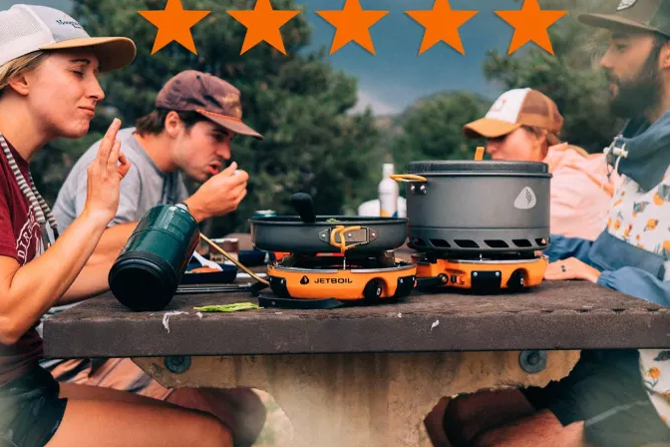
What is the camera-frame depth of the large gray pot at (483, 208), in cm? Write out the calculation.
Edge pixels: (396, 179), (551, 179)
Physical span across the view ≈ 28.3 cm
Apparent span = 551 - 396 = 155 px
Focal length ≈ 760 px
Distance from the camera = focal length * physical span / apparent span = 760 * 28.3 / 155 = 138.8 cm
